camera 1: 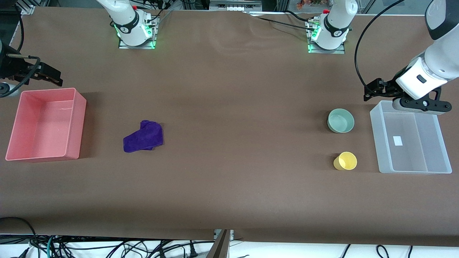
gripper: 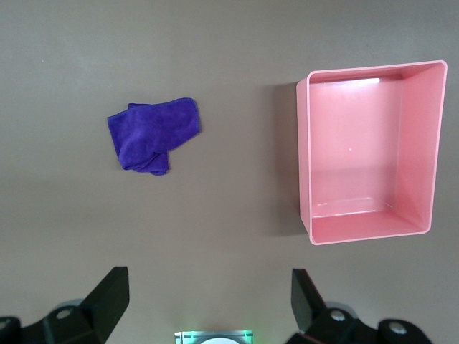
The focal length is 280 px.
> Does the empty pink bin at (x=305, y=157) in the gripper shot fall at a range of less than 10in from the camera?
no
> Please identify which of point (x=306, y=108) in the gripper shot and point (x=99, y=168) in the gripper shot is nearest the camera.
point (x=306, y=108) in the gripper shot
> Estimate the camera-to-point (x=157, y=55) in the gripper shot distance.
20.9in
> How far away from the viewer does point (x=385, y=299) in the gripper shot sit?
27.3in
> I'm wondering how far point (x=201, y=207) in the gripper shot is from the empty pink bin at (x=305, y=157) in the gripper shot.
9.7in
